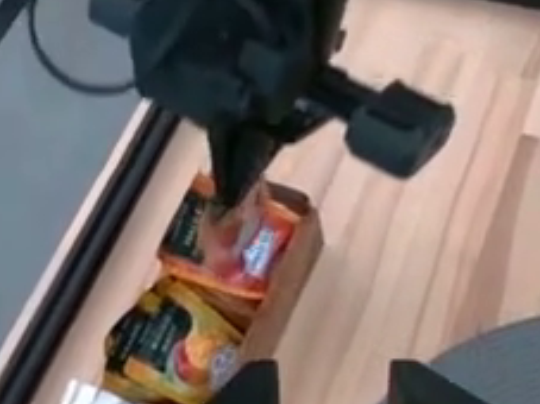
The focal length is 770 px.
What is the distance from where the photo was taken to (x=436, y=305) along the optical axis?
1.653 ft

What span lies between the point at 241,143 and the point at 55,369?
23.7cm

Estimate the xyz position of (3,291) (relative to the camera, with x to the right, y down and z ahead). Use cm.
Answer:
(-52.9, 17.8, 151.2)

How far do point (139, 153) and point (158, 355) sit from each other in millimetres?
187

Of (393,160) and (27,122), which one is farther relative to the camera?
(27,122)

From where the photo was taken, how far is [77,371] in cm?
51.6

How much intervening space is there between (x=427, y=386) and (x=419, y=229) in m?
0.449

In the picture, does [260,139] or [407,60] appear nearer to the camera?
[260,139]

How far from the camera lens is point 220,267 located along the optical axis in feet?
1.543

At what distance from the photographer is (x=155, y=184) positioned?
0.582 metres

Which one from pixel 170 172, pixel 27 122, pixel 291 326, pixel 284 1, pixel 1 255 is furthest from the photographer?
pixel 27 122

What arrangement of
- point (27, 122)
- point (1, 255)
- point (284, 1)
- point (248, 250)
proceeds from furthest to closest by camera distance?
1. point (27, 122)
2. point (1, 255)
3. point (248, 250)
4. point (284, 1)

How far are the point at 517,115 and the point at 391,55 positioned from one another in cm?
11.0

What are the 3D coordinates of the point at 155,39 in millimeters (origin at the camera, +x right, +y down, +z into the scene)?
(-48, -67, 327)

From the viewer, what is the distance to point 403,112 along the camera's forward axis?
1.096ft

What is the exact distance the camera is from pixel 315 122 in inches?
14.31

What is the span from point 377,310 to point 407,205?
8.2 cm

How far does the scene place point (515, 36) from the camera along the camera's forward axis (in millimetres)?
606

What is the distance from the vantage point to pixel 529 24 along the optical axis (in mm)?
609

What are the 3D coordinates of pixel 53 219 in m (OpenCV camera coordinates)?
(-0.446, 0.039, 1.582)

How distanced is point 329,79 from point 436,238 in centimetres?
21.3

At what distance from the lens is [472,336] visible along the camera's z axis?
1.606ft

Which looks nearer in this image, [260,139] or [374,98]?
[374,98]
